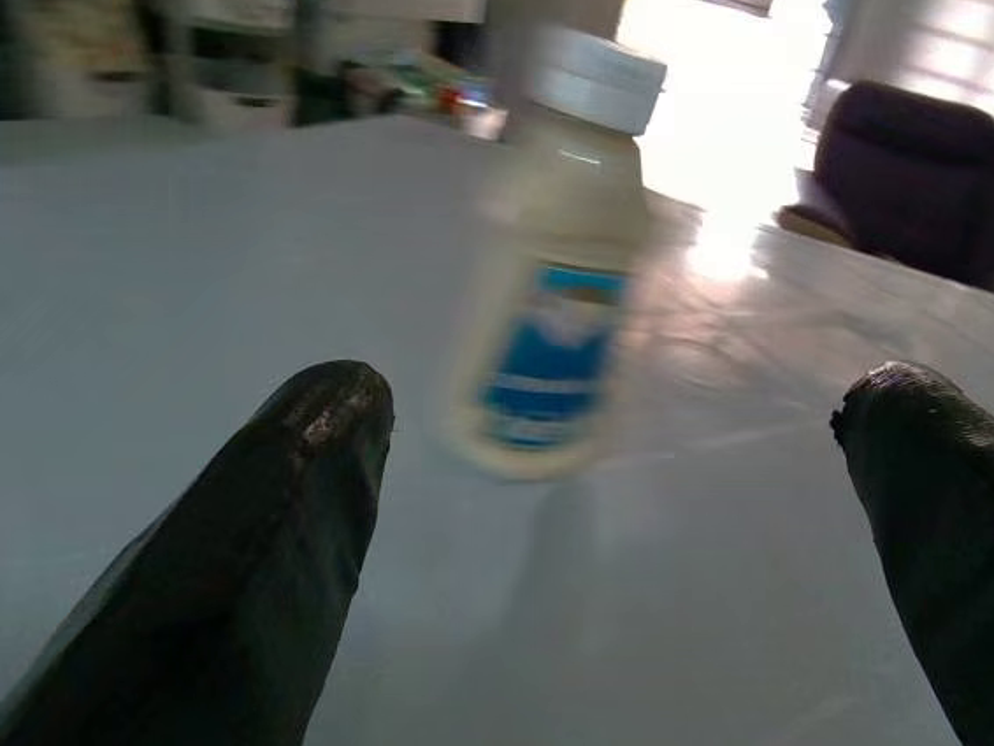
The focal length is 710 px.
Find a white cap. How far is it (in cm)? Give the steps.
Location: (587, 76)
Edge pixels: (538, 61), (656, 100)
Span in pixels = √((656 − 538)² + (100 − 61)²) = 124 px
Actual span ≈ 3.5 cm
Depth = focal length × actual span ÷ span in pixels = 710 × 3.5 ÷ 124 = 20.0 cm
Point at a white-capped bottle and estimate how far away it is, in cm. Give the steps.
Location: (533, 373)
Edge pixels: (511, 478), (609, 43)
Span in pixels = √((609 − 511)² + (478 − 43)²) = 446 px
Actual span ≈ 13.6 cm
Depth = focal length × actual span ÷ span in pixels = 710 × 13.6 ÷ 446 = 21.7 cm
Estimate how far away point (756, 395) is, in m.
0.348
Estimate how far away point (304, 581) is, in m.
0.070
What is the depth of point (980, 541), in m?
0.073
